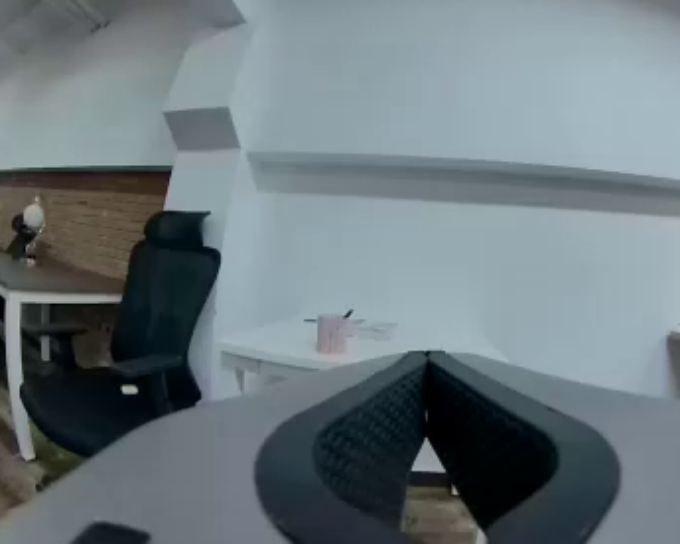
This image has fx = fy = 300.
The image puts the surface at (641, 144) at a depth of 83.2 cm.
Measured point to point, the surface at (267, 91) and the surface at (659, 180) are 202.6 cm apart.
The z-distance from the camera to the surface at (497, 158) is 103.6 cm.
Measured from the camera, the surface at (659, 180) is 84.7 cm away.
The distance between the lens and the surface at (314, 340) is 100.3 cm.
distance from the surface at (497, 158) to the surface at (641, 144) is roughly 77.1 cm
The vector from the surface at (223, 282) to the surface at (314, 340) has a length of 57.6 cm.
